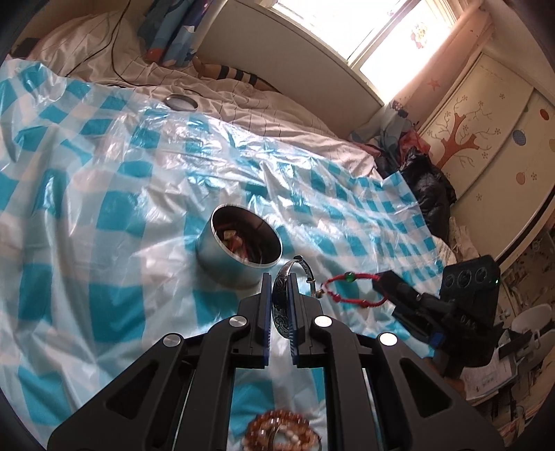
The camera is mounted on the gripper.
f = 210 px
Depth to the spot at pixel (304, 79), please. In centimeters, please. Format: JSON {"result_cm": 92}
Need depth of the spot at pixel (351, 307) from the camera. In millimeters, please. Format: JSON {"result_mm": 322}
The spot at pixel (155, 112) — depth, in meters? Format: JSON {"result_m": 0.38}
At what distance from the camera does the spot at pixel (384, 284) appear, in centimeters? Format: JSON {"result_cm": 16}
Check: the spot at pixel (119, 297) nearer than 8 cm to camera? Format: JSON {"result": false}
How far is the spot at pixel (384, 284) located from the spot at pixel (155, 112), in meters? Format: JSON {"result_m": 0.53}
